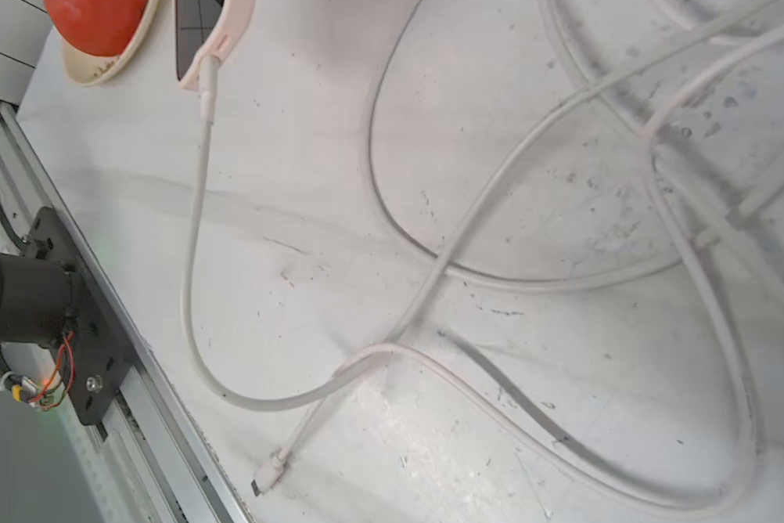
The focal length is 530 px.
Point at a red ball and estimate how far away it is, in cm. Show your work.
Position in the image: (95, 9)
Edge pixels: (57, 28), (145, 5)
Size in pixels = sqrt((145 - 57)**2 + (28 - 5)**2) = 91 px
Actual size ~ 7.1 cm
Depth = focal length * actual size / size in pixels = 530 * 7.1 / 91 = 41.4 cm
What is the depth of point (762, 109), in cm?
17.8
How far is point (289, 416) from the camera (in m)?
0.284
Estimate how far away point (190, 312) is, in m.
0.339
